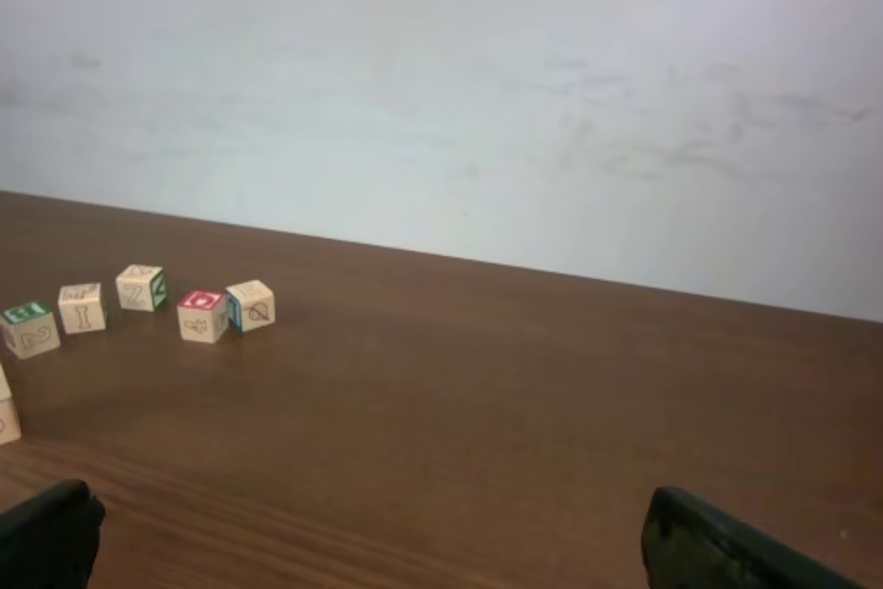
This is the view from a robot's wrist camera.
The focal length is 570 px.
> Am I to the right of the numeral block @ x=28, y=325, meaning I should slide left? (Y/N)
Y
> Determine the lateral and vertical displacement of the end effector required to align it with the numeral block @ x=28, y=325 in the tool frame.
left 257 mm; down 120 mm
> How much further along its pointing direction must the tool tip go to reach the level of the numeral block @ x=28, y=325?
roughly 306 mm
